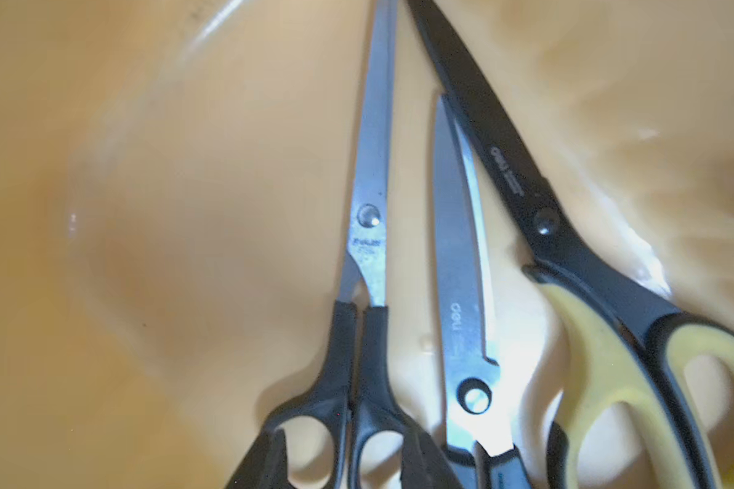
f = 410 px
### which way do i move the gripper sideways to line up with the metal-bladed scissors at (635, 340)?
right

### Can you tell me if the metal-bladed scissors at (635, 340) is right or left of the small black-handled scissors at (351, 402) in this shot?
right

